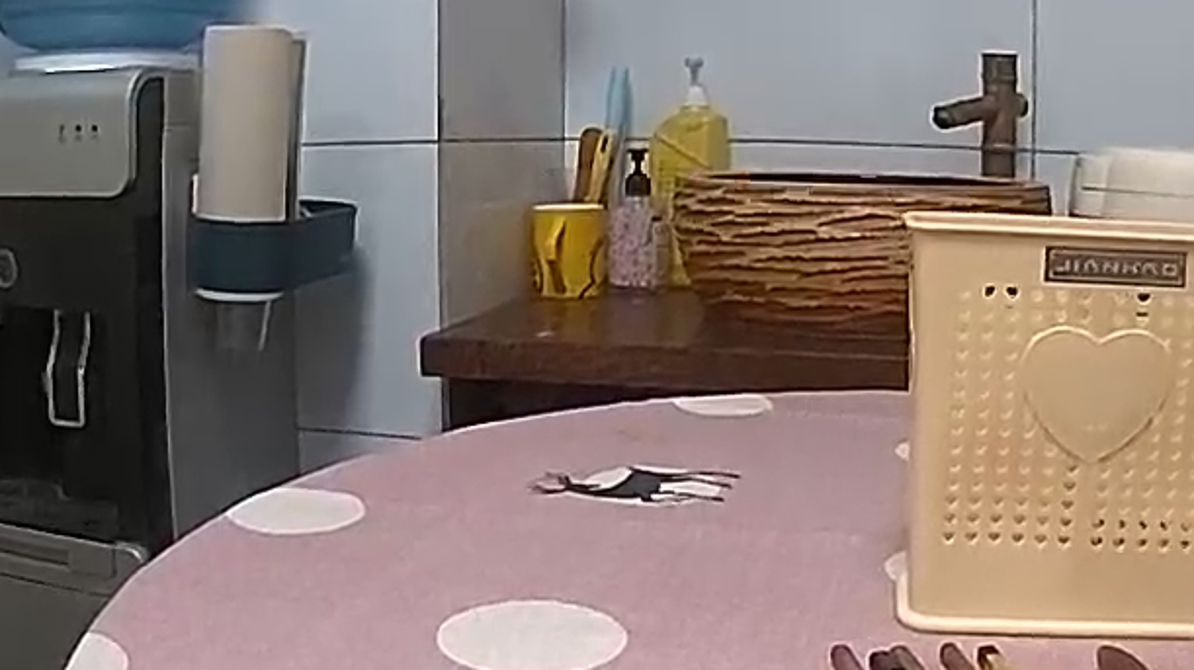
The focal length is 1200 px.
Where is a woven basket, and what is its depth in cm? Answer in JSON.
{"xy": [794, 245], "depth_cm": 106.3}
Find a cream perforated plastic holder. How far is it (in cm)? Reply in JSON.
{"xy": [1087, 368], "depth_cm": 41.0}
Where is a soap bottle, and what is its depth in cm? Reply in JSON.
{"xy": [696, 139], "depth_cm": 142.0}
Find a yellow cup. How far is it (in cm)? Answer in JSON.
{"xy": [565, 237], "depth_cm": 135.6}
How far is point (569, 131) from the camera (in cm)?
151.7
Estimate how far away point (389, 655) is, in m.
0.422
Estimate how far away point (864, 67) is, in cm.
142.7
